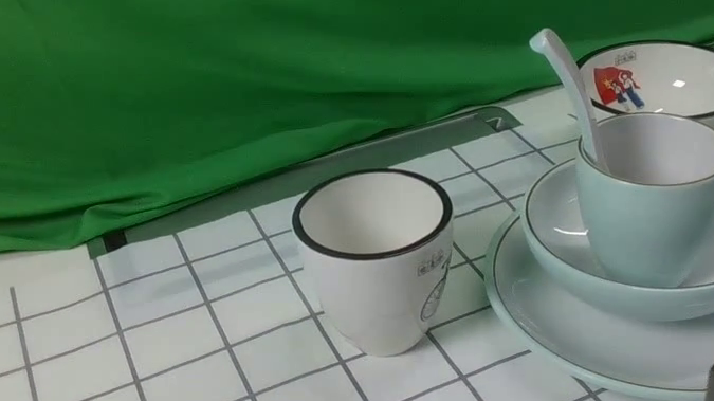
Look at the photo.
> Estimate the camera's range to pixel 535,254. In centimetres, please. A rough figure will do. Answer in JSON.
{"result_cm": 47}
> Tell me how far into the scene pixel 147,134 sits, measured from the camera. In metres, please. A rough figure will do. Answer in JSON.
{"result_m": 0.61}
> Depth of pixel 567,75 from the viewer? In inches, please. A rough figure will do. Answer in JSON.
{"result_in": 18}
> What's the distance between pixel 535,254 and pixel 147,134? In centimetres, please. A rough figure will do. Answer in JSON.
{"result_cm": 27}
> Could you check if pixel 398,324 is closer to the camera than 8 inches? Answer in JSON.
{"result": false}
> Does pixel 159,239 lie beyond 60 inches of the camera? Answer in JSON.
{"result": false}
